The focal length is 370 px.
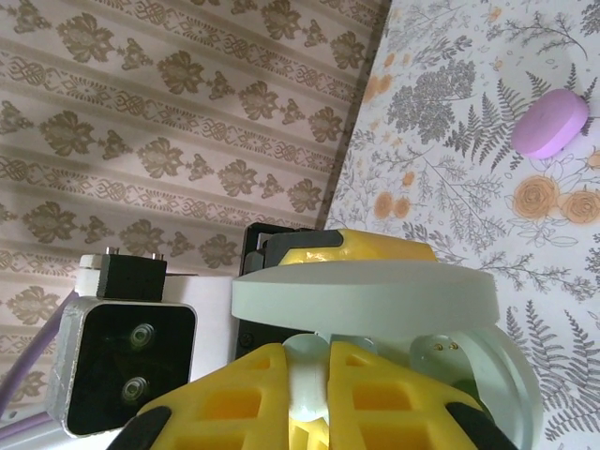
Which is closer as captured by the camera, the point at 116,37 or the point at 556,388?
the point at 556,388

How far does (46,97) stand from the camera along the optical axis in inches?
20.83

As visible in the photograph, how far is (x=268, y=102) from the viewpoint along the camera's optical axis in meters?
0.654

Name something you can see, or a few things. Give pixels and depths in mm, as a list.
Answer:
- lilac pebble-shaped case [550,122]: 300 mm

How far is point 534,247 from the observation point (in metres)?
0.318

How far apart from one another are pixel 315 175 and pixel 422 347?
0.649 metres

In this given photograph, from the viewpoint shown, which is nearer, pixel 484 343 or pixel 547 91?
pixel 484 343

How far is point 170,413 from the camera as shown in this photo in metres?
0.061

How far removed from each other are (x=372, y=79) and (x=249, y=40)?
8.58 inches

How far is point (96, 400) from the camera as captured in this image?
114 millimetres

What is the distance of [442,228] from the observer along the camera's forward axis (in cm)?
41.8

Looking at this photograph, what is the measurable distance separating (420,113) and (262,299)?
477 mm

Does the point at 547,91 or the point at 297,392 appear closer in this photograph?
the point at 297,392

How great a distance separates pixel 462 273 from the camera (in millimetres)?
62

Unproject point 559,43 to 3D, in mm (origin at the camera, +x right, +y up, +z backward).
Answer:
(237, 167, -334)

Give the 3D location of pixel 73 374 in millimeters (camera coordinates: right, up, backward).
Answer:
(-70, -45, -110)

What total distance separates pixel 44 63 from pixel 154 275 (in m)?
0.550

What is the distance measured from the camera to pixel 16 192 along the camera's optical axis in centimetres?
54.3
